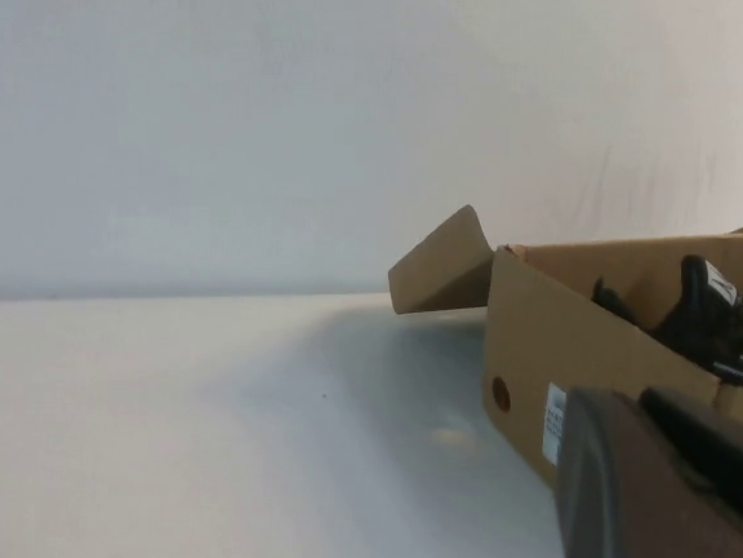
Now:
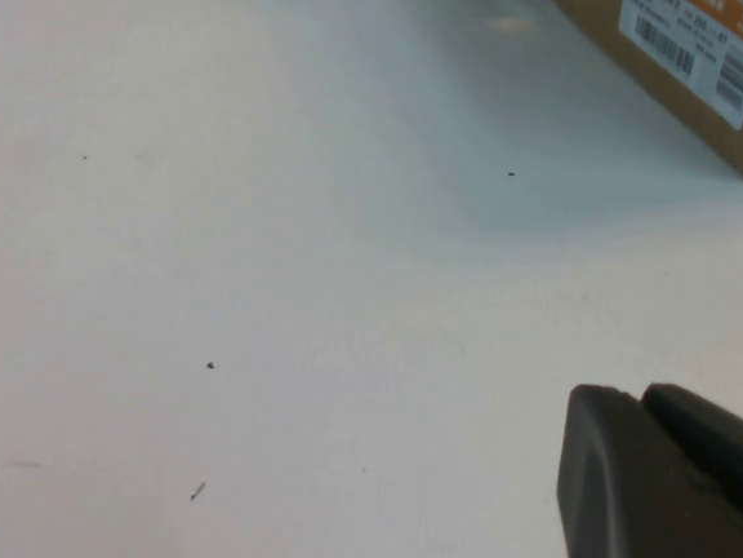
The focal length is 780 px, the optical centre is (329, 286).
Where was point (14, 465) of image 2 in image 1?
out of view
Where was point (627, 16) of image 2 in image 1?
[548, 443]
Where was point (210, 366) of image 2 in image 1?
out of view
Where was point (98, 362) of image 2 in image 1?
out of view
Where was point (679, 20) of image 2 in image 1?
hidden
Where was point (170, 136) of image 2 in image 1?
[138, 541]
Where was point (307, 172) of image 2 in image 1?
out of view
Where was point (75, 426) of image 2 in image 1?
out of view
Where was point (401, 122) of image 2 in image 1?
[354, 532]
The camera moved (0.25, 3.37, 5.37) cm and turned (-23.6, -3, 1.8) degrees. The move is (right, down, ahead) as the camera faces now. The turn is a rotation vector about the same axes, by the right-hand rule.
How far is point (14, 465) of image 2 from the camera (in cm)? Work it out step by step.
In image 1: out of view, so can't triangulate
Depth by eye ≈ 26.0 cm
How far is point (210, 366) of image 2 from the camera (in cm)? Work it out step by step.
In image 1: out of view, so can't triangulate
Depth by eye ≈ 28.7 cm
